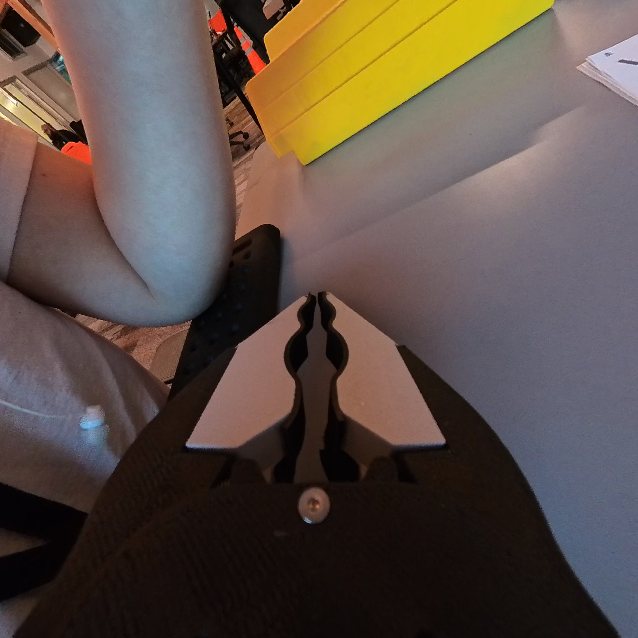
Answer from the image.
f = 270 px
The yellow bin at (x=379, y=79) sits 27.1 centimetres from the camera.
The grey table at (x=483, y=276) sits 15.2 centimetres from the camera.
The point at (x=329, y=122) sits 30.1 centimetres from the camera.
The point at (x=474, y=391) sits 12.6 centimetres from the camera.
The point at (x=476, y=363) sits 13.2 centimetres from the camera.
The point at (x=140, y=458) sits 6.2 centimetres from the camera.
